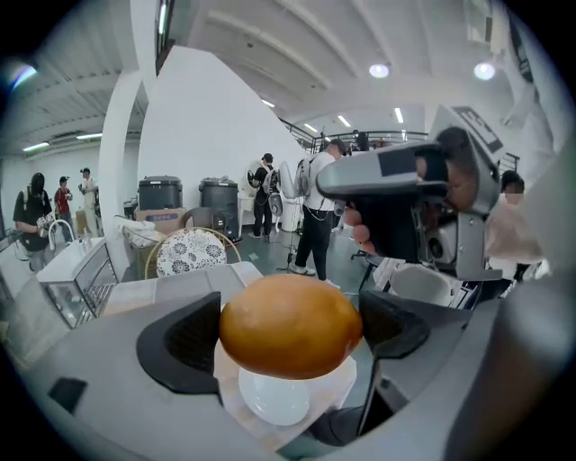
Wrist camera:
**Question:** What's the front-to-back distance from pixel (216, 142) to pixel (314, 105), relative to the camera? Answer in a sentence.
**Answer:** Pixel (314, 105) is more remote from the camera than pixel (216, 142) by 319 centimetres.

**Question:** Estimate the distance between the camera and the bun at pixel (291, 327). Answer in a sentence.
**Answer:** The camera depth at the bun at pixel (291, 327) is 8 centimetres.

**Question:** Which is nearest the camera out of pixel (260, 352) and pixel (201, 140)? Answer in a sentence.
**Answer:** Of pixel (260, 352) and pixel (201, 140), the lower depth value goes to pixel (260, 352).

